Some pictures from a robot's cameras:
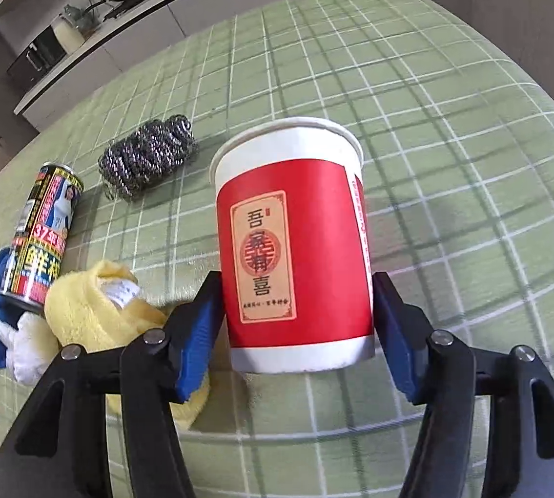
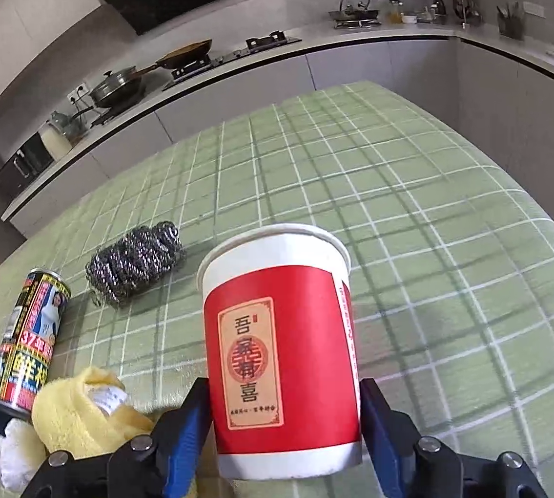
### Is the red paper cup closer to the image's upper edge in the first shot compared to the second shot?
Yes

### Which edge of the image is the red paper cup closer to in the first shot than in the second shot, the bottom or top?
Top

